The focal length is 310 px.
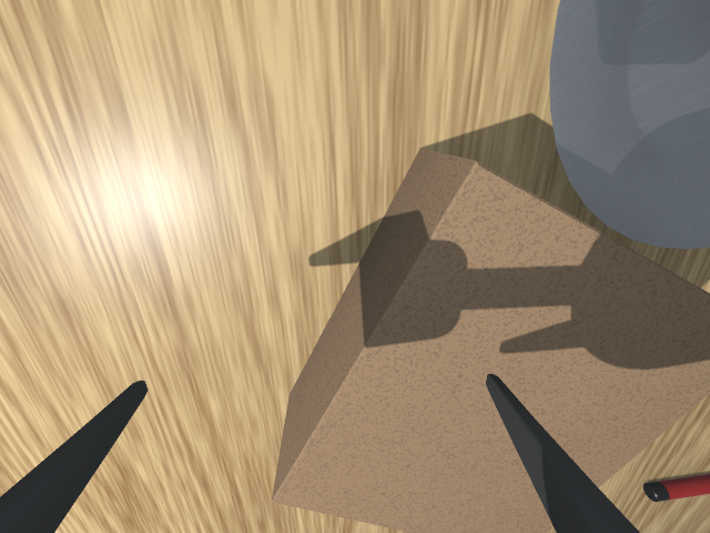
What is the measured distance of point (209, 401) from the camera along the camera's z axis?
0.632ft

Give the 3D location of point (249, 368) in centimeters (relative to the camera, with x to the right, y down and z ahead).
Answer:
(-6.2, 5.9, 18.4)

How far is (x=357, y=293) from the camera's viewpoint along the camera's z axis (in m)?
0.141

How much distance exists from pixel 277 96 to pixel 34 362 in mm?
195

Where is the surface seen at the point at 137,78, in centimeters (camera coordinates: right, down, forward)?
(-8.6, -7.4, 12.4)

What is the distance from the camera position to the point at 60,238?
0.147 metres

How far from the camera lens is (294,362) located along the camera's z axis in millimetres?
185

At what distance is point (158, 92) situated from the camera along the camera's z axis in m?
0.126

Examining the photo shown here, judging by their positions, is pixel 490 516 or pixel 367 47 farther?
pixel 490 516

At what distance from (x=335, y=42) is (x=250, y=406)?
0.198m

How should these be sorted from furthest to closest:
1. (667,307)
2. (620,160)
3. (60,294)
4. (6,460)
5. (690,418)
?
1. (690,418)
2. (6,460)
3. (60,294)
4. (620,160)
5. (667,307)

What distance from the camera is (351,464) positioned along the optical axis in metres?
0.130

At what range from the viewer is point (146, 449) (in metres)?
0.206

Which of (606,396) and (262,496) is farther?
(262,496)

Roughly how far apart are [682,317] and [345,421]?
125 millimetres

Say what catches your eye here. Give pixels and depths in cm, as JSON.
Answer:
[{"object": "box", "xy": [464, 319], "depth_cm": 10.5}]

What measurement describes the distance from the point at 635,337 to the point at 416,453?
0.304 feet

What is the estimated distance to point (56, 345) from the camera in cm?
17.0
